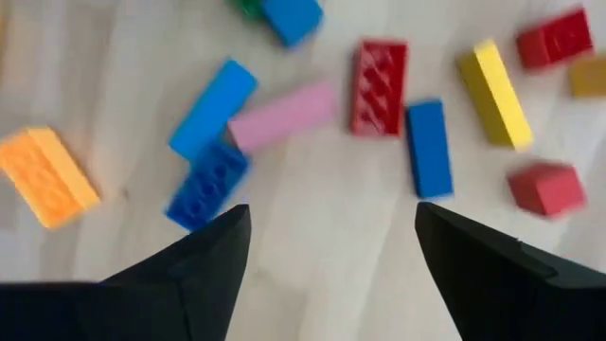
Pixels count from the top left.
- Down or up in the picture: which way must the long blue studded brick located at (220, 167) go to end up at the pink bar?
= up
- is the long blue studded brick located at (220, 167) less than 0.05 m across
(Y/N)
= Y
